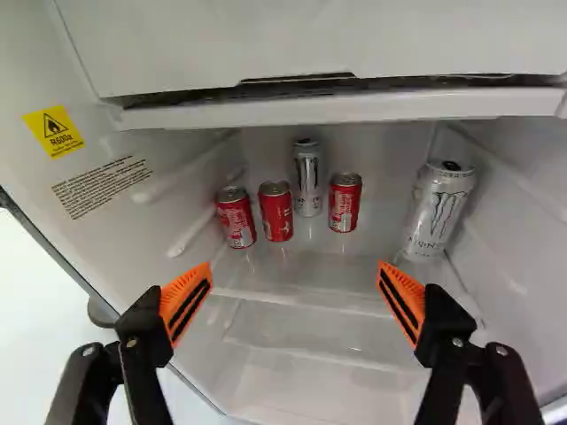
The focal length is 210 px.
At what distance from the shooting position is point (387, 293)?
0.161 meters

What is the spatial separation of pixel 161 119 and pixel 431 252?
372mm

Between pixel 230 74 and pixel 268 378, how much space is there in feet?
2.086

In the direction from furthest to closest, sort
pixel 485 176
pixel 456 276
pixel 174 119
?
pixel 456 276 > pixel 485 176 > pixel 174 119

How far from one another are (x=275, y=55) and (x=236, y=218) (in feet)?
0.827

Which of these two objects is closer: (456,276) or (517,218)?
(517,218)

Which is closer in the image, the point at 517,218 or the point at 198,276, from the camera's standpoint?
the point at 198,276

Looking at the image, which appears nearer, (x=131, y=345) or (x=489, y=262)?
(x=131, y=345)

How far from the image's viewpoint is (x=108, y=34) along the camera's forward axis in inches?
5.53

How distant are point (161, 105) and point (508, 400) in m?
0.287

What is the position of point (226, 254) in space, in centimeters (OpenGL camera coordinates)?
(-12.8, -6.5, -41.3)

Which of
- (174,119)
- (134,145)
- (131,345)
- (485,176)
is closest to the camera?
(131,345)

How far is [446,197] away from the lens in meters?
0.260

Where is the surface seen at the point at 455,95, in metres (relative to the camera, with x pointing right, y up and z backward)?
(0.107, 0.082, -0.136)

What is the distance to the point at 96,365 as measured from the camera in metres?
0.097

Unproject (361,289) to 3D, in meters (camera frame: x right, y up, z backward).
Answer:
(0.164, -0.159, -0.497)

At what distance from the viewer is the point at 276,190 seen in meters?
0.350

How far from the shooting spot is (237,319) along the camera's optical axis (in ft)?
1.534

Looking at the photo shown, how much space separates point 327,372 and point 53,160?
0.637 meters

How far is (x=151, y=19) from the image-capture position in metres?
0.132

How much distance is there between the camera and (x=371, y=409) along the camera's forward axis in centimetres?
47.5

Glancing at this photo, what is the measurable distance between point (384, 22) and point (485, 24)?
0.179 feet

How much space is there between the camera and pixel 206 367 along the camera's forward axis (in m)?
0.387
